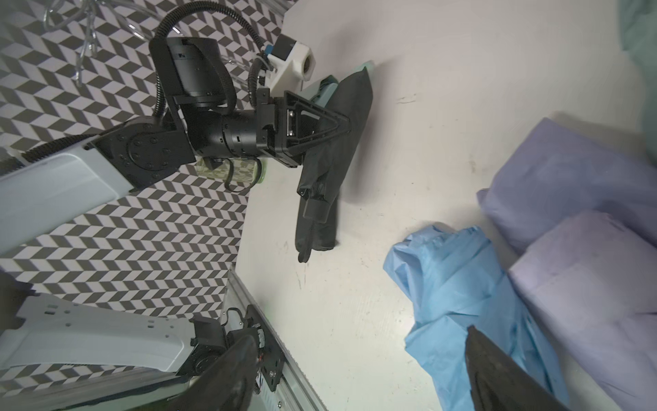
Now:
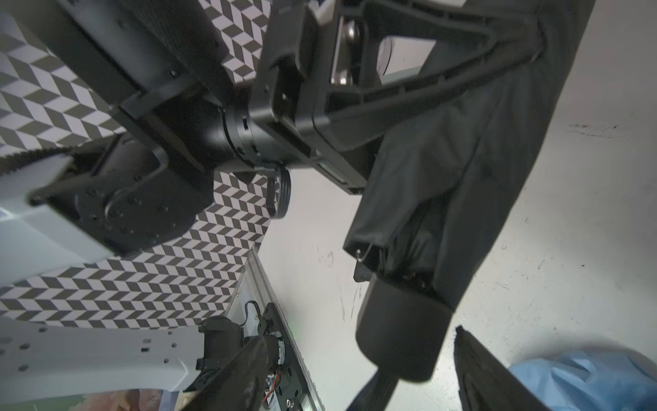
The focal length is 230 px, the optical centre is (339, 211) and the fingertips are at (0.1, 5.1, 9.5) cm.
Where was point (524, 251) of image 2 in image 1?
[388, 188]
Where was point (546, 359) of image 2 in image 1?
[395, 244]
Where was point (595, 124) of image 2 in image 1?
[407, 96]
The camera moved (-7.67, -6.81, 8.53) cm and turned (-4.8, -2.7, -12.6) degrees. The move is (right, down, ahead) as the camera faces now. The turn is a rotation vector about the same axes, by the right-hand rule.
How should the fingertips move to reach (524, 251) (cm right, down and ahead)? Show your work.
In image 1: (388, 188)
Lens distortion: small
With the camera's turn undone = (388, 188) rotated by (4.8, 2.7, 12.6) degrees = (406, 181)
Parallax in x = 406 − 524 = -118 px
Pixels from centre = 406 − 339 = 67 px
Depth = (focal length × move right − pixels from centre × move ahead) / parallax = (230 × (-7.67) − 67 × 8.53) / (-118) = (-1764.1 − 571.51) / (-118) = -2335.61 / (-118) = 19.8 cm
Right of the camera ≈ 15.9 cm
Down from the camera ≈ 3.1 cm
From the fingertips = (right, down, depth) − fingertips = (15.9, 3.1, 19.8) − (0.1, 5.1, 9.5) = (15.8, -2.0, 10.3) cm
Between the fingers? no
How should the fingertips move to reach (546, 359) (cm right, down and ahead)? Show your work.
In image 1: (395, 244)
Lens distortion: small
With the camera's turn undone = (395, 244) rotated by (4.8, 2.7, 12.6) degrees = (399, 238)
Parallax in x = 399 − 546 = -147 px
Pixels from centre = 399 − 339 = 60 px
Depth = (focal length × move right − pixels from centre × move ahead) / parallax = (230 × (-7.67) − 60 × 8.53) / (-147) = (-1764.1 − 511.8) / (-147) = -2275.9 / (-147) = 15.5 cm
Right of the camera ≈ 14.0 cm
Down from the camera ≈ 9.3 cm
From the fingertips = (right, down, depth) − fingertips = (14.0, 9.3, 15.5) − (0.1, 5.1, 9.5) = (13.9, 4.2, 6.0) cm
Between the fingers? no
